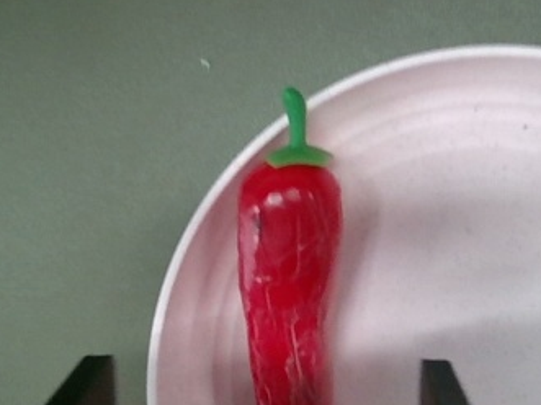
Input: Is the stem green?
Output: Yes, it's green.
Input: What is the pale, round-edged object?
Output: It looks like a plate or shallow dish.
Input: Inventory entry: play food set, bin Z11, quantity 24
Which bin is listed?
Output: Z11
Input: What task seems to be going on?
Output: Possibly picking up or placing a pepper
